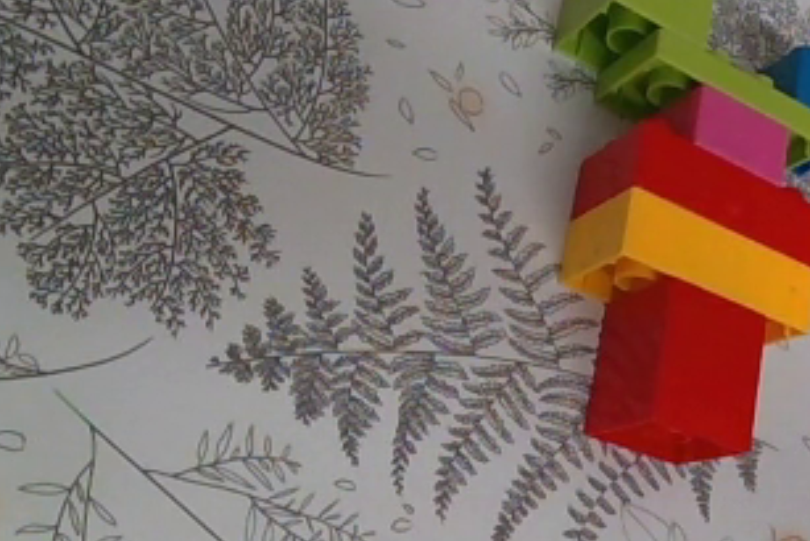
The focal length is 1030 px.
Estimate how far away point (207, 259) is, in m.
0.234
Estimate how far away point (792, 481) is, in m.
0.310
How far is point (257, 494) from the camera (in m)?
0.230
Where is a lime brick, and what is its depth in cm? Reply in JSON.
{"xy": [629, 11], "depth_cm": 27.3}
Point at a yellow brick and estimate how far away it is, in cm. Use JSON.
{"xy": [689, 257], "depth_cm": 26.5}
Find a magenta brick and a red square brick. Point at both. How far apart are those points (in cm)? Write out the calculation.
Magenta brick: pixel (734, 127), depth ≈ 27.9 cm
Red square brick: pixel (679, 368), depth ≈ 25.8 cm
Difference across the image ≈ 6.8 cm
Depth difference = 27.9 − 25.8 = 2.1 cm
Straight-line distance = √(difference across the image² + depth difference²) = √(6.8² + 2.1²) = 7.1 cm
